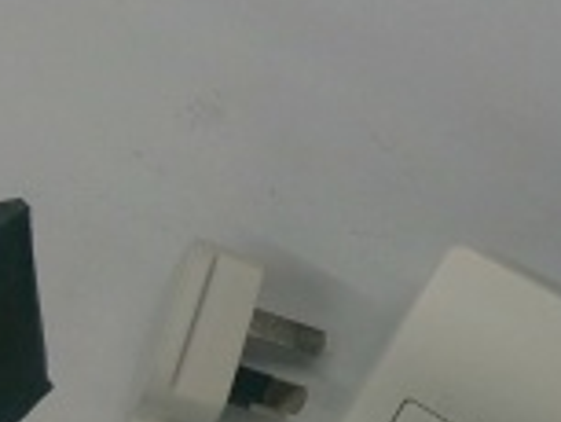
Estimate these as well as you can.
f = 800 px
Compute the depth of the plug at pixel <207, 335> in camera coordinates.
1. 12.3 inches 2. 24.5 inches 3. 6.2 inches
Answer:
3
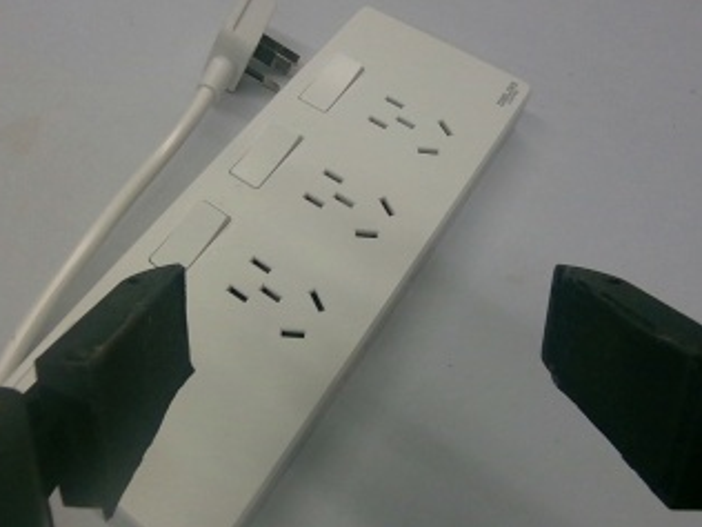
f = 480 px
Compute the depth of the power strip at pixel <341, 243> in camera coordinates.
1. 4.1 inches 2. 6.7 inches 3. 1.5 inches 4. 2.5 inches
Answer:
2
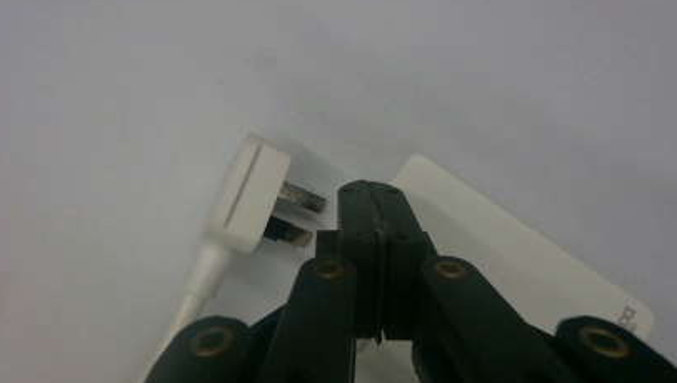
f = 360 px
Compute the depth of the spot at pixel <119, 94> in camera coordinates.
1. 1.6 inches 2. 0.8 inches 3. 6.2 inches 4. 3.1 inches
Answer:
3
